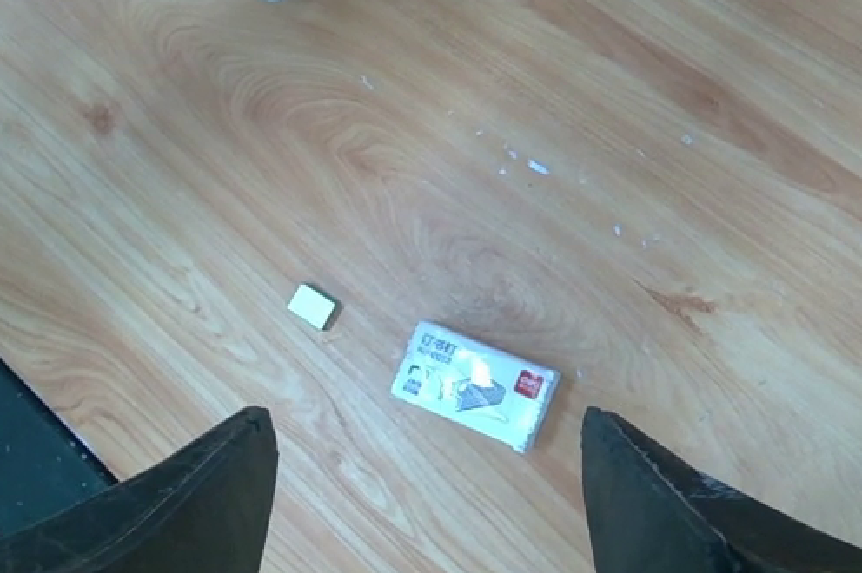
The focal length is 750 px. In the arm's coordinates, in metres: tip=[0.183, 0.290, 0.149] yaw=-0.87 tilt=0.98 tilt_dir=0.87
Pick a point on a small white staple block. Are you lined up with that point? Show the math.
Small white staple block: at (308, 306)
Where the gripper would land, going straight down: (497, 413)
Offset right in the picture ≈ -0.078 m
Offset up in the picture ≈ 0.042 m
Picture right, in the arm's axes = (cos(yaw), sin(yaw)) = (cos(-0.87), sin(-0.87)) = (0.645, -0.764)
Picture up, in the arm's axes = (-sin(yaw), cos(yaw)) = (0.764, 0.645)
Move = offset right · picture right + offset up · picture up = -0.078 · (0.645, -0.764) + 0.042 · (0.764, 0.645) = (-0.018, 0.087) m
Goal = tip + move = (0.183, 0.290) + (-0.018, 0.087) = (0.165, 0.377) m
Length of the move = √((-0.018)² + 0.087²) = 0.089 m
Lined up (within 0.02 m)? 0.089 ≥ 0.02, so no
